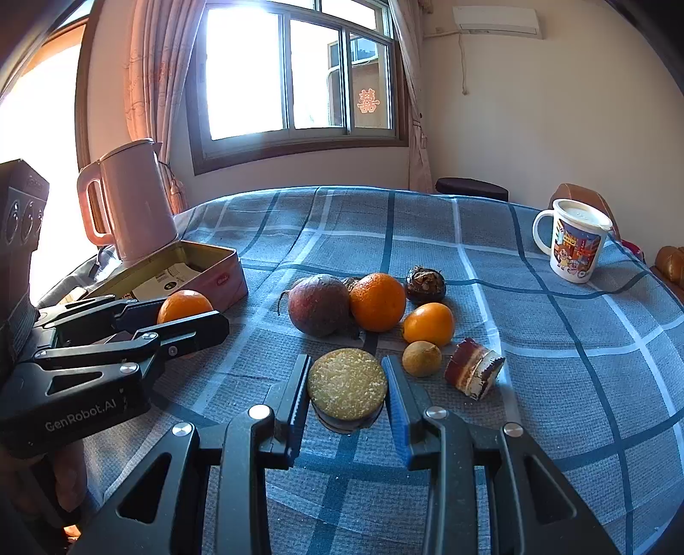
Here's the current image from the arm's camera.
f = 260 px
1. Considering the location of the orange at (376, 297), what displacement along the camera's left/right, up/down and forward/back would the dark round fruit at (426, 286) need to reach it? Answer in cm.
5.2 cm to the left / 1.0 cm down / 3.8 cm back
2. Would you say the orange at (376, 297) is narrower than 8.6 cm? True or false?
true
